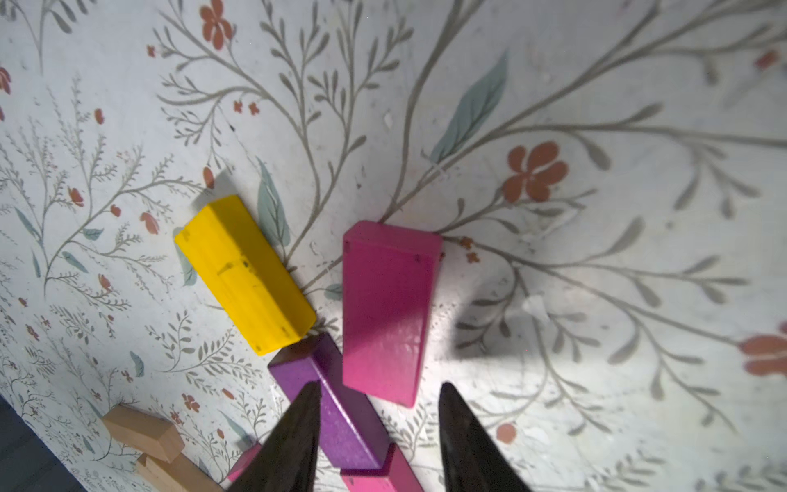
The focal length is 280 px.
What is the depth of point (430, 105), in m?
0.08
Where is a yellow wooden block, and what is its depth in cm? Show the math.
Pixel: (222, 243)
Opposite edges: (201, 211), (291, 344)
Apparent span = √((291 − 201)² + (344 − 211)²) = 161 px
Real span ≈ 5.8 cm
Depth = focal length × real span / apparent span = 280 × 5.8 / 161 = 10.1 cm
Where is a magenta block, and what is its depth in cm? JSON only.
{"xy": [392, 257], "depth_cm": 8.0}
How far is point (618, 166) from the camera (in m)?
0.07
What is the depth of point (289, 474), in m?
0.07
